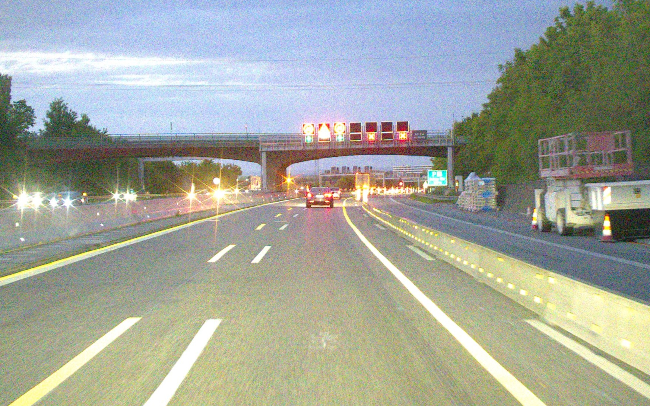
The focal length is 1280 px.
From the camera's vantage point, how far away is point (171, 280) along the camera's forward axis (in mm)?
19993

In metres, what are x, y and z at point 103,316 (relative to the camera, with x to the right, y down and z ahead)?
(-2.54, 1.30, 14.64)

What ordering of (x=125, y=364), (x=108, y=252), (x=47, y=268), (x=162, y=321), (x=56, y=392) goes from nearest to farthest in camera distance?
(x=56, y=392) < (x=125, y=364) < (x=162, y=321) < (x=47, y=268) < (x=108, y=252)

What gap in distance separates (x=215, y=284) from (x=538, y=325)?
21.8ft

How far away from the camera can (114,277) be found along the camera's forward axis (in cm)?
2086

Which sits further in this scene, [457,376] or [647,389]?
[457,376]

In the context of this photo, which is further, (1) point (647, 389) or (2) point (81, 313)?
(2) point (81, 313)

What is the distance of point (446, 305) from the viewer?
15.9 metres

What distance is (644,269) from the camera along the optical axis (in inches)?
899

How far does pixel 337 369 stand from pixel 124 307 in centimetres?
581

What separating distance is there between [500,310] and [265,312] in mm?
2836

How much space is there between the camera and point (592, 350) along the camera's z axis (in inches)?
467

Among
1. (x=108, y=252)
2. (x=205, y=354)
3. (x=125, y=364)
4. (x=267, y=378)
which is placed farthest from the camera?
(x=108, y=252)

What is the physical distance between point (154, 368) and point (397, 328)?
12.2ft

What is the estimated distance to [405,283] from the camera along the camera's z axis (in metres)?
19.5

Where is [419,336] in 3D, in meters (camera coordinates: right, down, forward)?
(0.95, 1.34, 12.83)

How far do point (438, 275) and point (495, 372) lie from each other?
35.4ft

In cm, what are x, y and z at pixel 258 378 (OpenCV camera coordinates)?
(-53, 138, 1010)

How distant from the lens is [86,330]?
13414 mm

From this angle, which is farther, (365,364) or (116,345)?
(116,345)

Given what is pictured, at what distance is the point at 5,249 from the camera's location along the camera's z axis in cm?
2542

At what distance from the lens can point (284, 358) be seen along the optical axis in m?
11.3

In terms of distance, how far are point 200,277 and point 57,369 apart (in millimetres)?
10312
